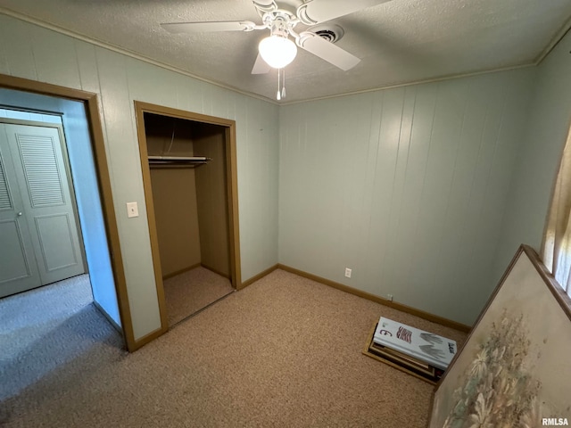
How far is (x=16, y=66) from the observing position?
3.91ft

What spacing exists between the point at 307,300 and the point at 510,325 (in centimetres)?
180

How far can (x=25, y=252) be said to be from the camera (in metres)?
2.64

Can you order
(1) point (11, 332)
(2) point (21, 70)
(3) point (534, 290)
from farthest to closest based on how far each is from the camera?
(1) point (11, 332) → (2) point (21, 70) → (3) point (534, 290)

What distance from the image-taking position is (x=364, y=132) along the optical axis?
7.64 ft

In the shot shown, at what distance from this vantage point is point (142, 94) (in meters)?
1.68

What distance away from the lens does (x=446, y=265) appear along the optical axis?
2111 millimetres

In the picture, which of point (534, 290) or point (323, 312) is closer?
point (534, 290)

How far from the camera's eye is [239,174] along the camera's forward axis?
2545mm

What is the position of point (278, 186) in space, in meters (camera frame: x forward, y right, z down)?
(3.08, -0.09, -0.38)

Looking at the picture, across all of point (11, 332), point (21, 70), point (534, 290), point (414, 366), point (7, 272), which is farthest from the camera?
point (7, 272)

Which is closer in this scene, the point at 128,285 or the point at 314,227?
the point at 128,285

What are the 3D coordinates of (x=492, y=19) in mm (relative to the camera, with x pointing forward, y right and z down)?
(1119, 1039, -980)

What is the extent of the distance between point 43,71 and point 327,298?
9.75 feet

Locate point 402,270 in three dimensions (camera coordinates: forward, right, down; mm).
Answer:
(2350, 1239, 598)

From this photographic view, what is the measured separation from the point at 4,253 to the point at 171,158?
7.24 ft

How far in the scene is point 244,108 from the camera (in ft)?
8.00

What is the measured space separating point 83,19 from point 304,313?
9.05 ft

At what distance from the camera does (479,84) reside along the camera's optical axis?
1.77 meters

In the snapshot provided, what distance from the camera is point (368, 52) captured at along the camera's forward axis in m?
1.50

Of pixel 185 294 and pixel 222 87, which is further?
pixel 185 294

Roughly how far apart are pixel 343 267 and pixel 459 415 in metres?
1.72

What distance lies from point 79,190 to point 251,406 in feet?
7.93
